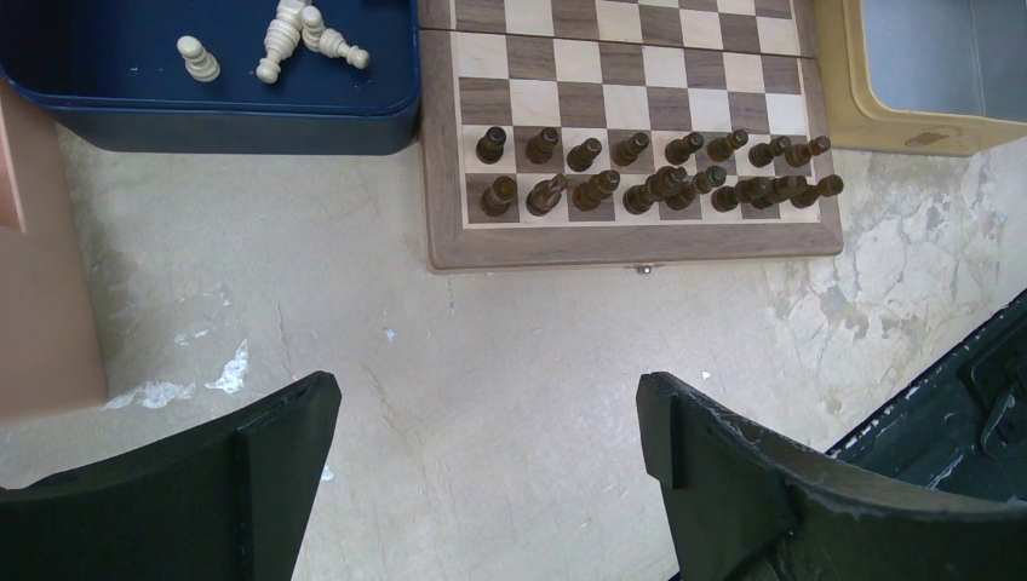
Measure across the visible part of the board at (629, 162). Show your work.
True size ≈ 14.6 cm
Opposite edges: (626, 42), (633, 264)
Size in pixels = √((633 - 626)² + (264 - 42)²) = 222 px
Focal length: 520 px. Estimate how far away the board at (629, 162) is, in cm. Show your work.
Depth = focal length × true size / size in pixels = 520 × 14.6 / 222 = 34.2 cm
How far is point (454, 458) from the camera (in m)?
0.310
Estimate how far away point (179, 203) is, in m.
0.289
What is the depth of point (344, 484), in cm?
29.4
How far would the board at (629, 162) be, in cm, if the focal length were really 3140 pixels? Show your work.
Depth = focal length × true size / size in pixels = 3140 × 14.6 / 222 = 206.5 cm
